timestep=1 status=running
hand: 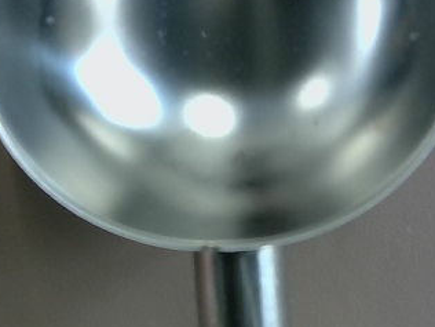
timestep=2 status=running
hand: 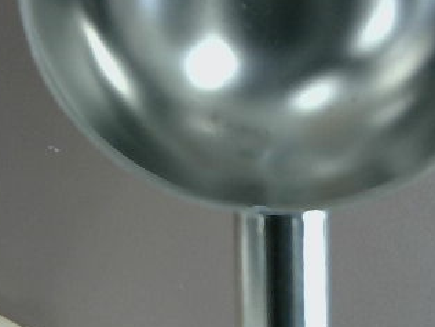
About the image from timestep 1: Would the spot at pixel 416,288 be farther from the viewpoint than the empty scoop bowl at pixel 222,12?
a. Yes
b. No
a.
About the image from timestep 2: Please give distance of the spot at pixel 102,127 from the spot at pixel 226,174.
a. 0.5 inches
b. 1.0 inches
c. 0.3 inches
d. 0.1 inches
b.
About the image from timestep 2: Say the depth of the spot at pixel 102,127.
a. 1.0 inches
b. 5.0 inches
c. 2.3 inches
b.
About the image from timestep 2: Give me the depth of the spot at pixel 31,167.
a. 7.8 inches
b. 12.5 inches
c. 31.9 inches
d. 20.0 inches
b.
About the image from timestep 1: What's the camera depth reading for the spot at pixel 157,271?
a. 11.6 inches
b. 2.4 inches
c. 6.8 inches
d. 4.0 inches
c.
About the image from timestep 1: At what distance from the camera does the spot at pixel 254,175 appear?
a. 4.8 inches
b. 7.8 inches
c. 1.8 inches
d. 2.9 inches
a.
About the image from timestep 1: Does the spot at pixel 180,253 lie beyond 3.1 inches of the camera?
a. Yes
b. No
a.
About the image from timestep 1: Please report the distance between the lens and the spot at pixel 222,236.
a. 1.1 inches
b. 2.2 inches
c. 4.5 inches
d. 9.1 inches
c.
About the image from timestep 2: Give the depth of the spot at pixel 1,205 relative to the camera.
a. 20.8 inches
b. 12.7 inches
b.
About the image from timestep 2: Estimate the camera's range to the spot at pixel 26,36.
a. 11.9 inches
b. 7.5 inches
a.
